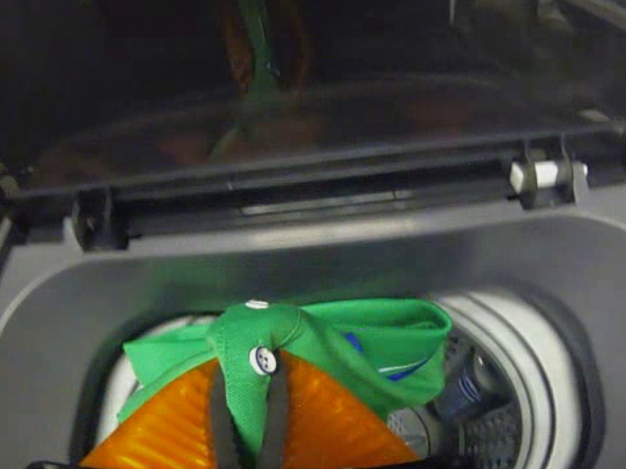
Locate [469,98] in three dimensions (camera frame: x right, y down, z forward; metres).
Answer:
(0.075, -0.069, 0.180)

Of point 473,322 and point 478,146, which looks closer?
point 478,146

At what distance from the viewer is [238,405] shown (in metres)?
0.111

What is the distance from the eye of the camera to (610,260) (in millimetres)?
175

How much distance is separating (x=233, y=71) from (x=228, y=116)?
26 mm

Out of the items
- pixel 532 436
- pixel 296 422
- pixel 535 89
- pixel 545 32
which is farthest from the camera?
pixel 532 436

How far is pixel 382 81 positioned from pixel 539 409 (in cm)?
22.1

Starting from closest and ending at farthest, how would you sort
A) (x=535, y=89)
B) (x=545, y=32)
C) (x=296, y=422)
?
(x=296, y=422) → (x=545, y=32) → (x=535, y=89)

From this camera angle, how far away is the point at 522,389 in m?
0.216

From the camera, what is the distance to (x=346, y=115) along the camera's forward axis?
190 mm

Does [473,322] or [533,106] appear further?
[473,322]

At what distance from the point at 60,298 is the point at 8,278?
0.134 feet

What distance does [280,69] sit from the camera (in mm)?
174

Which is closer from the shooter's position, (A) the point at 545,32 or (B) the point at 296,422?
(B) the point at 296,422

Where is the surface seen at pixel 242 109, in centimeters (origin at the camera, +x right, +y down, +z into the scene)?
(-3.2, -6.6, 18.8)

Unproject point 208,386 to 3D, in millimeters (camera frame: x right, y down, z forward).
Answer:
(-30, 54, 120)

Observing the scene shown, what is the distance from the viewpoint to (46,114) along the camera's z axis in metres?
0.184

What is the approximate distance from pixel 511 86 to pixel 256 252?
148 millimetres

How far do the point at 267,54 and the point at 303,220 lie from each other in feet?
0.284

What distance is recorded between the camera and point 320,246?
19.0cm

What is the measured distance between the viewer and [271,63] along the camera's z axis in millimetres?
172

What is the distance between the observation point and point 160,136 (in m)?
0.196

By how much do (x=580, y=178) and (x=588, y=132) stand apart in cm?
3.0
